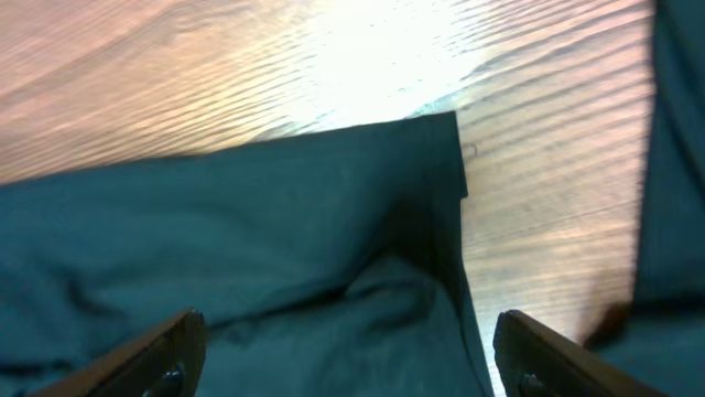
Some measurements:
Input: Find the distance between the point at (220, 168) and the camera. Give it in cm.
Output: The camera is 26.1 cm from the point at (220, 168).
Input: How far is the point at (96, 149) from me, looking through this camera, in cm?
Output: 27.8 cm or so.
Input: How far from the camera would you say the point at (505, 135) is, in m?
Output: Roughly 0.222 m.
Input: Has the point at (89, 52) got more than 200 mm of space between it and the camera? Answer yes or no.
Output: yes
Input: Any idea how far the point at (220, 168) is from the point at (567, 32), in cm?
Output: It comes to 24.0 cm.
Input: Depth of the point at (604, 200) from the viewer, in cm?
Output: Roughly 21.9 cm.
